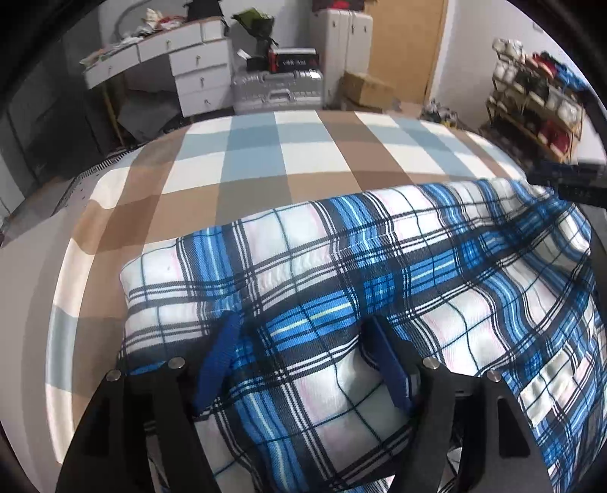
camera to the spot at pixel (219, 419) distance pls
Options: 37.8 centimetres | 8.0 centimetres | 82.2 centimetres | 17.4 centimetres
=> 8.0 centimetres
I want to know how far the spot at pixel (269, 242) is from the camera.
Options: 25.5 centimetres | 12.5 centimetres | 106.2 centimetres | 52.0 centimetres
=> 12.5 centimetres
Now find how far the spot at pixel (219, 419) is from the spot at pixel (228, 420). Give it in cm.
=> 0.4 centimetres
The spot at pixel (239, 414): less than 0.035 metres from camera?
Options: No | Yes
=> No
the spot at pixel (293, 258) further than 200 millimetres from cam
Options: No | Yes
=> No
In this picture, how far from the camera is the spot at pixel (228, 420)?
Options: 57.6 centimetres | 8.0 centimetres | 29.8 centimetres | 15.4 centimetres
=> 8.0 centimetres
